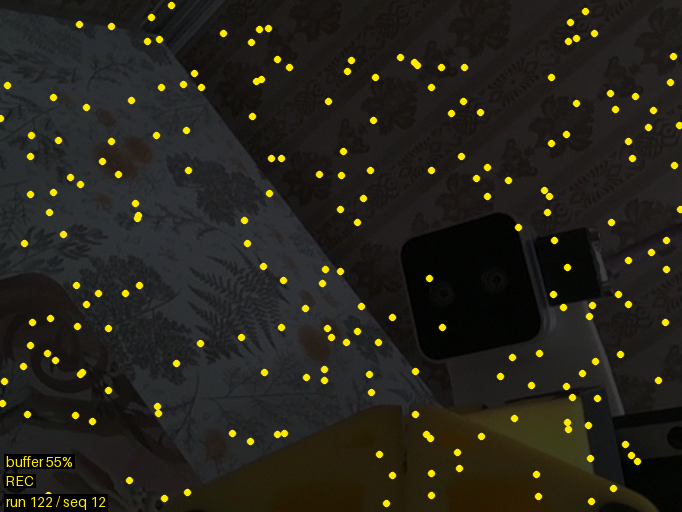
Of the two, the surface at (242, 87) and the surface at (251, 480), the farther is the surface at (242, 87).
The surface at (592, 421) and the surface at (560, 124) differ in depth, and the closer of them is the surface at (592, 421).
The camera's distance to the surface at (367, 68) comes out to 0.710 m.
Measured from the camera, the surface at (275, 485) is 0.073 m away.
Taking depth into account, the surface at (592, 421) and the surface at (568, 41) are 0.594 m apart.
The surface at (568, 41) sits 0.623 m from the camera.
